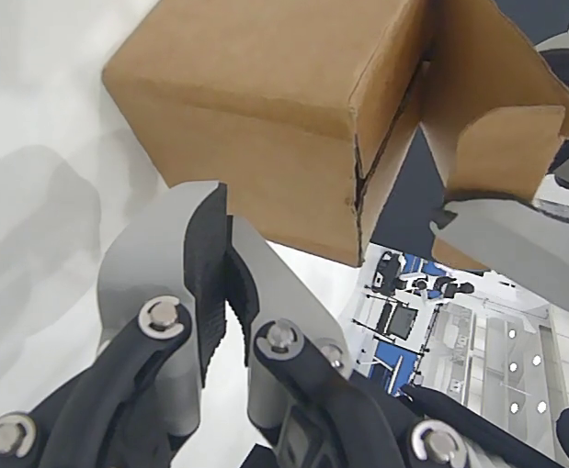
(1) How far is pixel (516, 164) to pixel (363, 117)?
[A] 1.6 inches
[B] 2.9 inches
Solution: A
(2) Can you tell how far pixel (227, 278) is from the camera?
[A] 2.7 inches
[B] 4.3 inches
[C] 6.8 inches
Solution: B
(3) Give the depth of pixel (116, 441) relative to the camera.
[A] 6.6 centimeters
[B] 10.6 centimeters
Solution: A
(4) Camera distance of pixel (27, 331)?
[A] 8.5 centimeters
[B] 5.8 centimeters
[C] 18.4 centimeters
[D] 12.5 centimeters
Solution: D
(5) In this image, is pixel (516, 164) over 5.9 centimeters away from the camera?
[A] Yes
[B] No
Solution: A
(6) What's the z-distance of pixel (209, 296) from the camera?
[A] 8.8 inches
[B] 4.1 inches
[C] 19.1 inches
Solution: B
